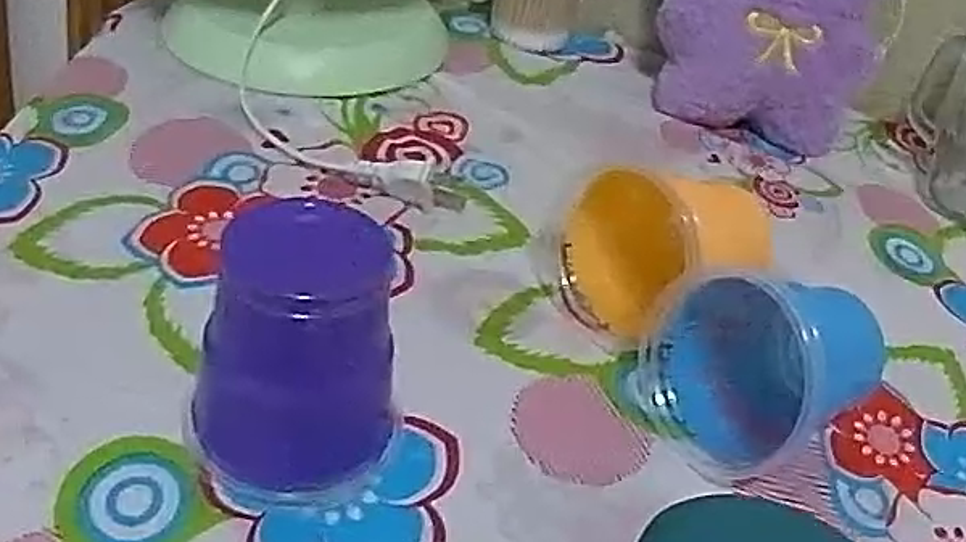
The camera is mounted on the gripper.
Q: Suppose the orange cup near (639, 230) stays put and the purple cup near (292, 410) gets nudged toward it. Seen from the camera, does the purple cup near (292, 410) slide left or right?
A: Right
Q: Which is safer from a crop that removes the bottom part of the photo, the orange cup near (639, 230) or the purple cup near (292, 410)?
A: The orange cup
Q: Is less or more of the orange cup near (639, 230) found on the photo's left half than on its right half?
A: Less
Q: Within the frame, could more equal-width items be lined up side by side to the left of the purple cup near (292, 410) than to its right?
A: No
